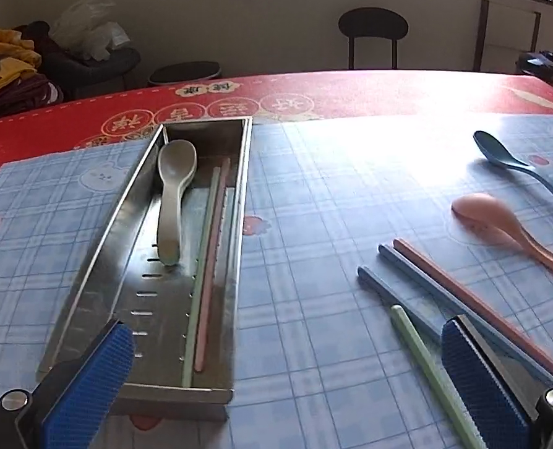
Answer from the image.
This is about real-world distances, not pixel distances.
The distance of point x=242, y=364 from point x=330, y=232 is about 13 centimetres.
In this image, the depth of point x=272, y=337 is roughly 22 centimetres.
Measured from the camera, point x=340, y=381 is 19 centimetres away.
The scene depth at point x=330, y=232 is 29 centimetres.
